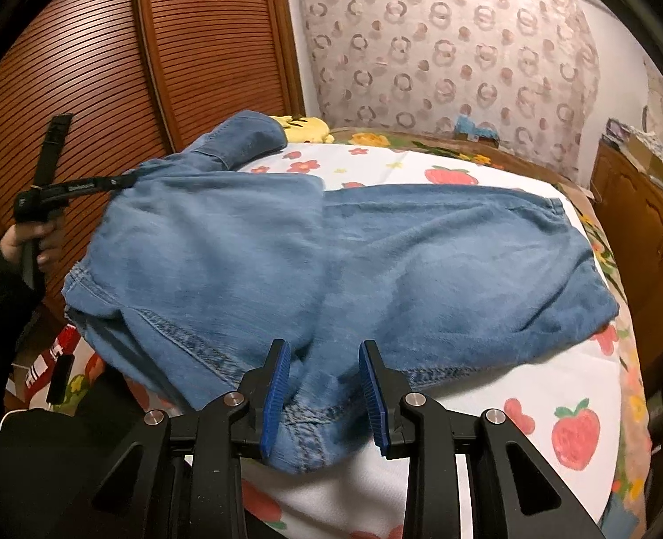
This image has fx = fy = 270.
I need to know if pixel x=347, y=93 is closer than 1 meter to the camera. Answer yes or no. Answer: No.
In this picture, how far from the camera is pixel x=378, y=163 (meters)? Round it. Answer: Roughly 0.4 meters from the viewpoint.
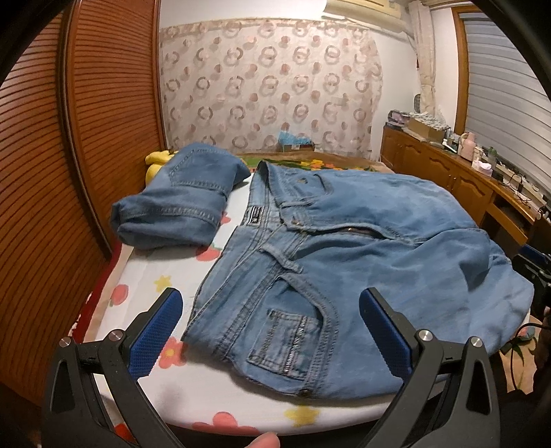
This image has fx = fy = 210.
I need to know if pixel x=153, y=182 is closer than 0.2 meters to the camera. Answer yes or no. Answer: No.
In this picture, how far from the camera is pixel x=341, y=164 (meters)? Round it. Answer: Roughly 1.3 meters from the viewpoint.
